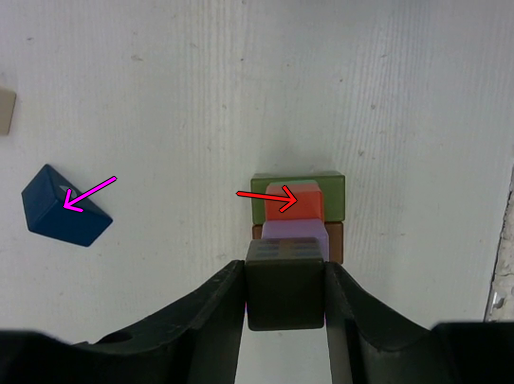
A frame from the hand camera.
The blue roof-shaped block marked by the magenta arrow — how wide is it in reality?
3.7 cm
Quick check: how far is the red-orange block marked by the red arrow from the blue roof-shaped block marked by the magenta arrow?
15.1 cm
